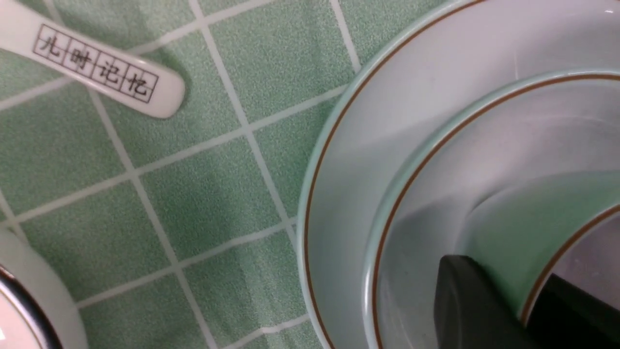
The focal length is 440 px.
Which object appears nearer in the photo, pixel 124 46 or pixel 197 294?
pixel 124 46

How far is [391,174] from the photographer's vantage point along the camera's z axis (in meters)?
0.151

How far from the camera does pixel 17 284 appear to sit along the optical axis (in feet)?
0.362

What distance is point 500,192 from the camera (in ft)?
0.511

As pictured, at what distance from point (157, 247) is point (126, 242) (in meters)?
0.011

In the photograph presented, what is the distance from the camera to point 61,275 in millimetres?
159

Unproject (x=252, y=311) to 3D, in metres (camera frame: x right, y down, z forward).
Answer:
(-0.023, 0.052, 0.171)

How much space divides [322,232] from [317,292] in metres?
0.022

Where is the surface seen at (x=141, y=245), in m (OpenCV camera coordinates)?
(-0.062, 0.024, 0.160)

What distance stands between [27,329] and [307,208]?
8.5 centimetres

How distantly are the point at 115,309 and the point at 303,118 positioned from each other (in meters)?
0.100

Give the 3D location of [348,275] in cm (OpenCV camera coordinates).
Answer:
(1.3, 3.4, 15.3)

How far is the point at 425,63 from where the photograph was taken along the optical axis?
0.469 feet

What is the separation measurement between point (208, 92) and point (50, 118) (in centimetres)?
5.4

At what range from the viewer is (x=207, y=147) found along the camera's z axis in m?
0.156

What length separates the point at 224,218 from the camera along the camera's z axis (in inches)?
6.41

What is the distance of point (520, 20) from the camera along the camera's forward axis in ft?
0.473

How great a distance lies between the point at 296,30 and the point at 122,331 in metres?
0.128

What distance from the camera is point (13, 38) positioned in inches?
5.43
